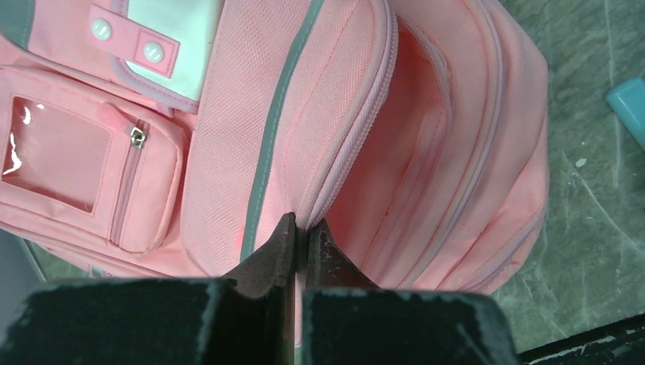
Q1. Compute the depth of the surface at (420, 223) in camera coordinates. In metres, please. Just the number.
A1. 0.22

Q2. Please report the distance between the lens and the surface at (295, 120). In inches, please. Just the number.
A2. 6

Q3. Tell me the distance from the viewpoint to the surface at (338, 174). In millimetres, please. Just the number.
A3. 125

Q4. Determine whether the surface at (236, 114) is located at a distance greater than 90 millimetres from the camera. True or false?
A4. True

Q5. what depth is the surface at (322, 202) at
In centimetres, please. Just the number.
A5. 13

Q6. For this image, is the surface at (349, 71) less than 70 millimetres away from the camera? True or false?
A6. False

